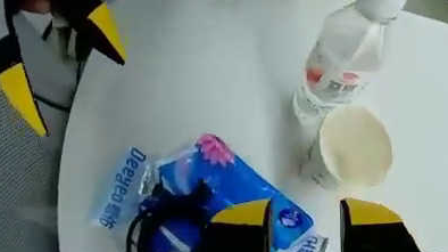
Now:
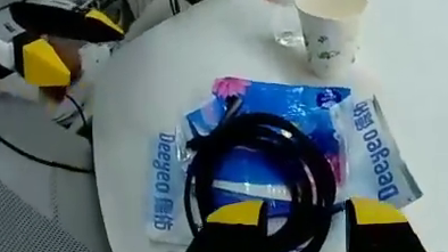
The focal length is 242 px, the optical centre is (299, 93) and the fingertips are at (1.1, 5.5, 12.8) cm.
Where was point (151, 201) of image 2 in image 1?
[104, 204]
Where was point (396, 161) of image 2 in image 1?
out of view
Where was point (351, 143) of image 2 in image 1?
out of view
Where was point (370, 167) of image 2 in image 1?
out of view
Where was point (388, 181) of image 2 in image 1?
out of view
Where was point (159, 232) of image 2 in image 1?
[102, 227]
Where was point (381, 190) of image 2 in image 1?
out of view
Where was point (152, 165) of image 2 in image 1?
[114, 177]
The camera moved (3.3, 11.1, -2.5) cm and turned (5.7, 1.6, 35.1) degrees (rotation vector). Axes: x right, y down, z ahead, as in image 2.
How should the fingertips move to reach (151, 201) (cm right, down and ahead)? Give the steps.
Same point in image 1: (104, 204)
Lens distortion: too large to triangulate
Depth by eye ≈ 15.4 cm
Right of the camera ≈ -11.9 cm
Down from the camera ≈ 8.7 cm
From the fingertips = (right, down, depth) - fingertips = (-11.9, 8.7, 15.4) - (1.1, 5.5, 12.8) = (-13.0, 3.2, 2.6) cm
Is that point where the fingertips would close? no
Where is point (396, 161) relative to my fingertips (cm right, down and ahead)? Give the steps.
Same point in image 1: out of view, so can't triangulate
Depth by eye ≈ 15.5 cm
Right of the camera ≈ 6.8 cm
Down from the camera ≈ 4.8 cm
From the fingertips = (right, down, depth) - fingertips = (6.8, 4.8, 15.5) - (1.1, 5.5, 12.8) = (5.7, -0.7, 2.7) cm
Is that point where the fingertips would close? no
